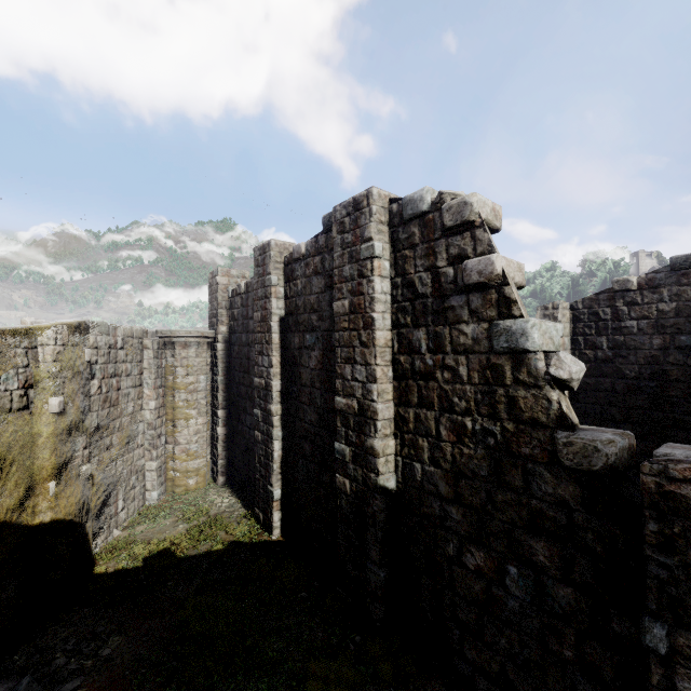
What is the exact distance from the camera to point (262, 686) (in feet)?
17.9

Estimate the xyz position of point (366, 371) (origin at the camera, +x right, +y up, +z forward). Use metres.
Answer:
(0.40, -0.50, 6.53)

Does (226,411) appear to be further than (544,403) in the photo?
Yes

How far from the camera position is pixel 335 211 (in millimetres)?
7316

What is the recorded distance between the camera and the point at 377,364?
20.8 feet

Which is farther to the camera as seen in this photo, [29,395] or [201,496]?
[201,496]

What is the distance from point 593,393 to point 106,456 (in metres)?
15.6

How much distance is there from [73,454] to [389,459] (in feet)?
24.0

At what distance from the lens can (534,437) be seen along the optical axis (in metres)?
4.52

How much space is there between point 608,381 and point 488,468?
9456 millimetres

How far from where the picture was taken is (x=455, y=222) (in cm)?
543

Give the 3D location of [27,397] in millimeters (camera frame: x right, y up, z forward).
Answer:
(-6460, -1064, 7020)

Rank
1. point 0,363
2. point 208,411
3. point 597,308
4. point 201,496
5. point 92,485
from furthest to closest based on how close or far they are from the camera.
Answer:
point 208,411
point 201,496
point 597,308
point 92,485
point 0,363

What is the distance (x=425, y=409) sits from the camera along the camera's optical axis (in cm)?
592

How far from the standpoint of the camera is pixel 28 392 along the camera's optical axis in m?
7.05

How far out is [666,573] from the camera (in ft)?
10.5

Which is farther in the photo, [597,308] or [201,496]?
[201,496]

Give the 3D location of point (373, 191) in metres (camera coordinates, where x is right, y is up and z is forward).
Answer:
(0.51, 2.86, 6.42)

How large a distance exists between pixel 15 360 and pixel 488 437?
8789mm

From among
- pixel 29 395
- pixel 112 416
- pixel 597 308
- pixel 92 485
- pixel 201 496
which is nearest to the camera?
pixel 29 395

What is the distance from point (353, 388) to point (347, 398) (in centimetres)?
31

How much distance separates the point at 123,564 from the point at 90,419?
368cm

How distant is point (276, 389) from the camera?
9711 mm
